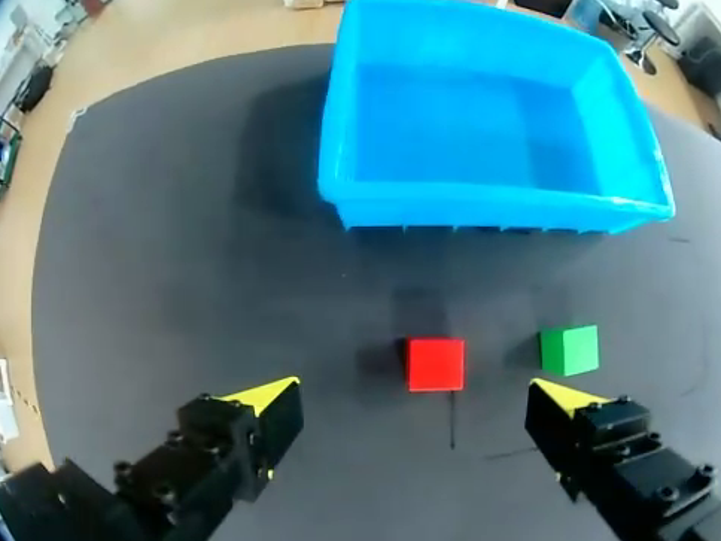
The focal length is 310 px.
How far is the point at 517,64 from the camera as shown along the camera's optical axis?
0.670 feet

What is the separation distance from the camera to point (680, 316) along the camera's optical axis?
178mm

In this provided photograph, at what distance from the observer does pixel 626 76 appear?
0.476ft

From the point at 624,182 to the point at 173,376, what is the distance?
370 mm

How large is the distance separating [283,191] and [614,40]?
77.36 inches

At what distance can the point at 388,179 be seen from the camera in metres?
0.208

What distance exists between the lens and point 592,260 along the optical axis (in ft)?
0.635

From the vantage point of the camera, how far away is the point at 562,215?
162 millimetres

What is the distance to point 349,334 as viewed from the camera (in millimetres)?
196

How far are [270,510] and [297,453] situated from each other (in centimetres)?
6.0

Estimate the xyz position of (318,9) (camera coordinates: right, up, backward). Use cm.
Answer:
(-27.9, 127.9, -115.1)

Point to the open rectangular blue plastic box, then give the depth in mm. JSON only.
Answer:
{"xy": [487, 213], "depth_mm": 169}

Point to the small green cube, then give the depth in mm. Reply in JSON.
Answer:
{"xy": [569, 347], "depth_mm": 157}

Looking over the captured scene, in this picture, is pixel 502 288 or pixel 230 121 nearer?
pixel 502 288

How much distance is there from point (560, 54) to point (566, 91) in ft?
0.163

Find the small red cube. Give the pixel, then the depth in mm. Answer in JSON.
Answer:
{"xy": [434, 364], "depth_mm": 166}

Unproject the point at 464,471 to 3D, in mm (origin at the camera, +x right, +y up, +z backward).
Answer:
(65, -139, -175)

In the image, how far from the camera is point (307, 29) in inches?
44.41

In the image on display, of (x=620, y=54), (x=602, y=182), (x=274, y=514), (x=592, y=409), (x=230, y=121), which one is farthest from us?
(x=620, y=54)

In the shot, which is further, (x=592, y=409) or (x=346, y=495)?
(x=346, y=495)
